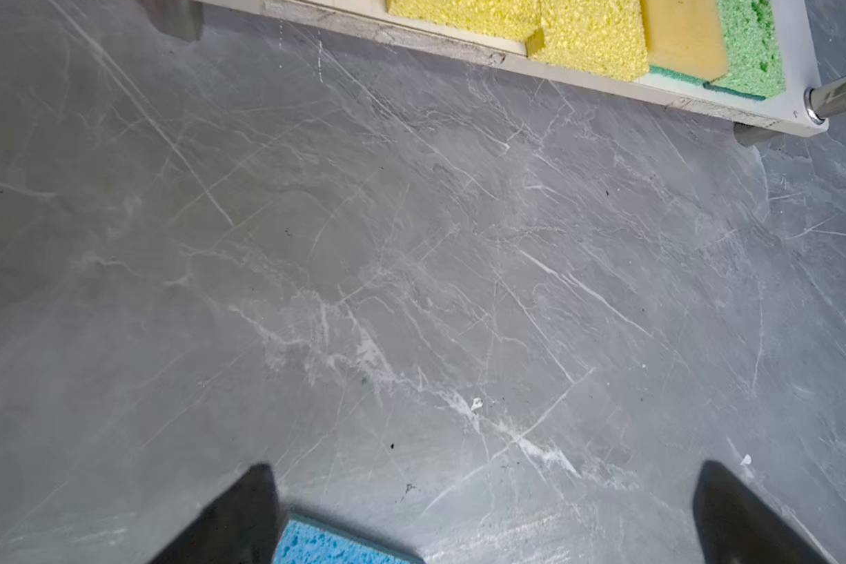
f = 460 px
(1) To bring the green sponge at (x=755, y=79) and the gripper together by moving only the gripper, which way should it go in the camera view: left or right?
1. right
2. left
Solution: 1.
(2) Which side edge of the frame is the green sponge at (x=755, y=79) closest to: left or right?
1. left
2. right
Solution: 2.
